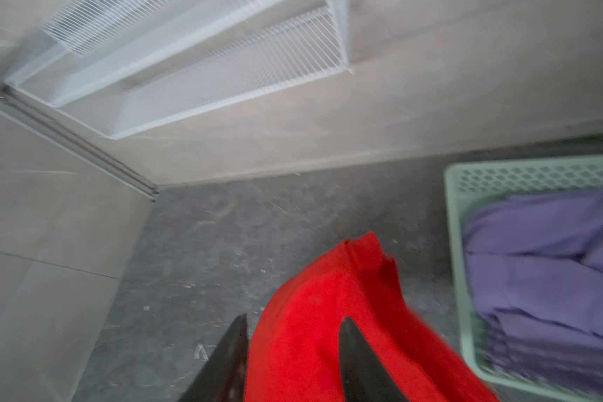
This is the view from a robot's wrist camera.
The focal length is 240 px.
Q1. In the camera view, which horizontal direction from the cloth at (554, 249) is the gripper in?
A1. Left.

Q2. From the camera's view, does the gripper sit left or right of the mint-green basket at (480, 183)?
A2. Left.

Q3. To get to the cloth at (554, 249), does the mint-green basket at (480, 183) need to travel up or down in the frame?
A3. Down.

